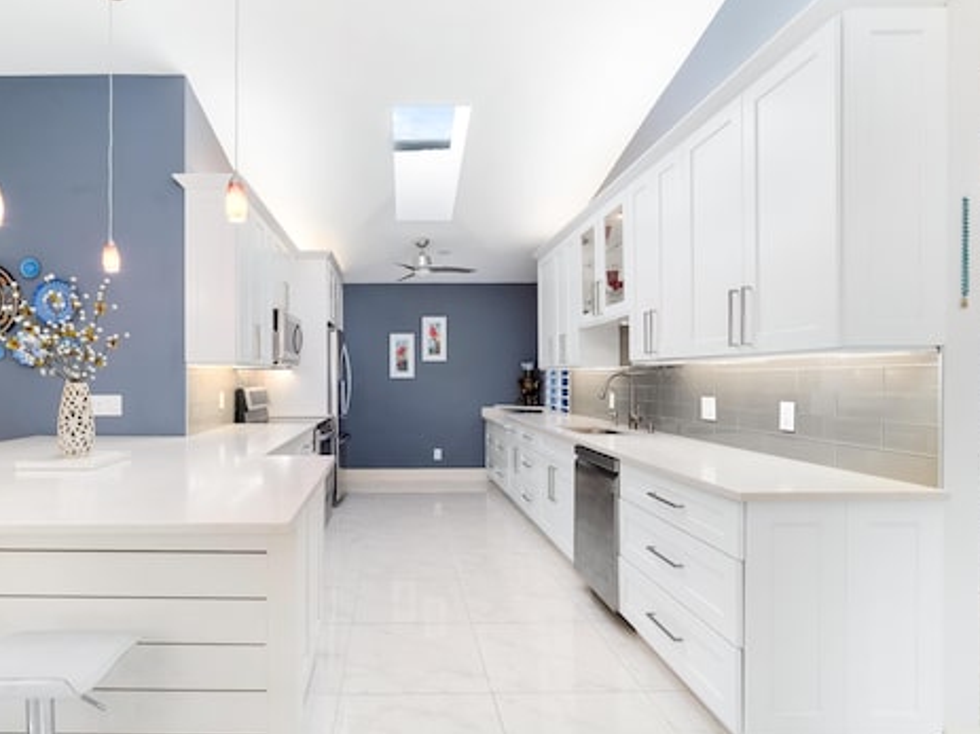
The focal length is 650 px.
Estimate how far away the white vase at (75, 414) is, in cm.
260.2
